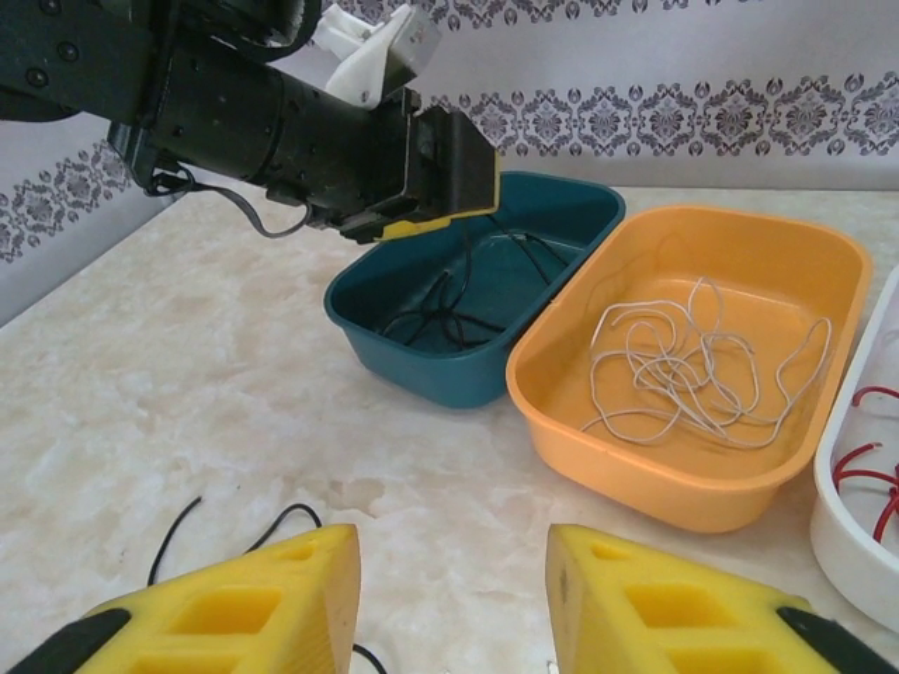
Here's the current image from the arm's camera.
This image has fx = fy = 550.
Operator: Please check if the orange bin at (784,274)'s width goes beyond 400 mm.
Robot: No.
